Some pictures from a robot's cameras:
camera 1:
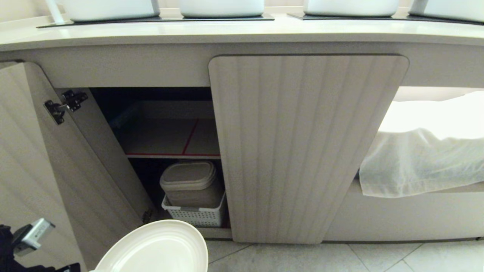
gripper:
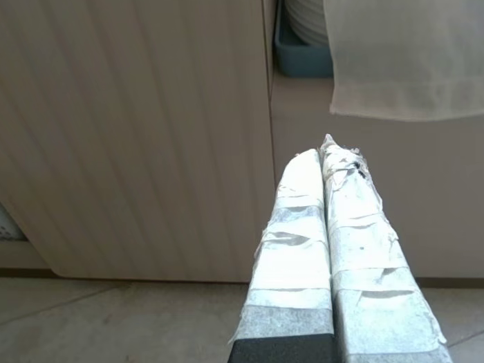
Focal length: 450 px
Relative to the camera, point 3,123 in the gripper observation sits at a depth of 0.556 m.
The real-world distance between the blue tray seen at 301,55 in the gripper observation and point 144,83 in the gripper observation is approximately 0.183 m.
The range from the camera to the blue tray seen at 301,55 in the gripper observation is 0.519 m.
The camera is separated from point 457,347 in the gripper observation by 0.675 m.
